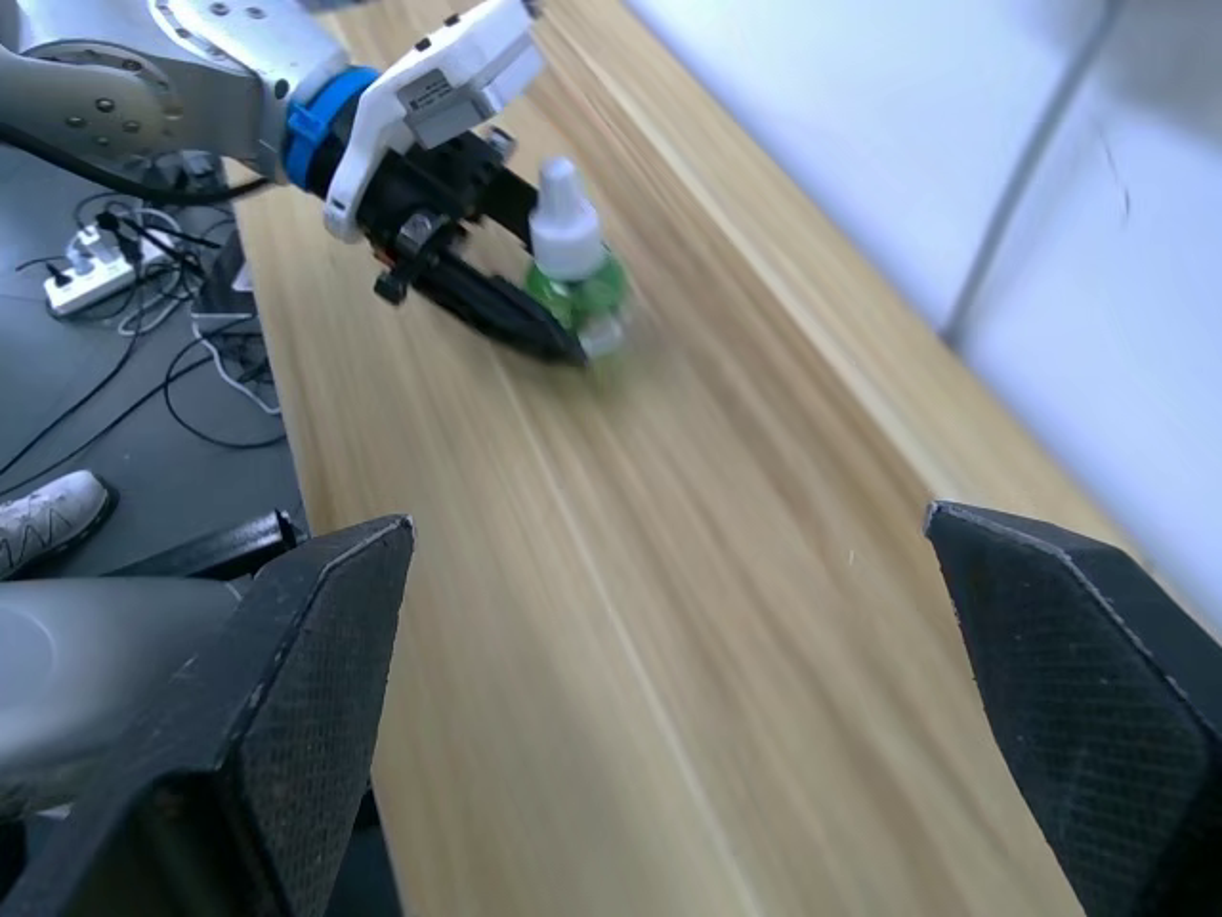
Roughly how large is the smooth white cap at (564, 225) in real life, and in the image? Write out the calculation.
True size: about 4.7 cm
Opposite edges: (553, 159), (574, 281)
Apparent size = sqrt((574 - 553)^2 + (281 - 159)^2) = 124 px
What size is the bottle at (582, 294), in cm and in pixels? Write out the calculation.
True size: about 7.2 cm
Opposite edges: (538, 202), (610, 352)
Apparent size = sqrt((610 - 538)^2 + (352 - 202)^2) = 166 px
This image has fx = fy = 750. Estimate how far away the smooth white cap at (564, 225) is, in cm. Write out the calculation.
Depth = focal length * true size / apparent size = 750 * 4.7 / 124 = 28.4 cm
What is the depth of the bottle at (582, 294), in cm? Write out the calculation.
Depth = focal length * true size / apparent size = 750 * 7.2 / 166 = 32.5 cm
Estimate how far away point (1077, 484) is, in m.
0.288
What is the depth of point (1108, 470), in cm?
29.0
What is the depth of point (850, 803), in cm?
22.7
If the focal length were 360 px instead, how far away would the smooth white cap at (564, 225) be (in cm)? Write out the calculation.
Depth = focal length * true size / apparent size = 360 * 4.7 / 124 = 13.6 cm
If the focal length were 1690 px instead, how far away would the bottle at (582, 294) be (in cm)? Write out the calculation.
Depth = focal length * true size / apparent size = 1690 * 7.2 / 166 = 73.3 cm
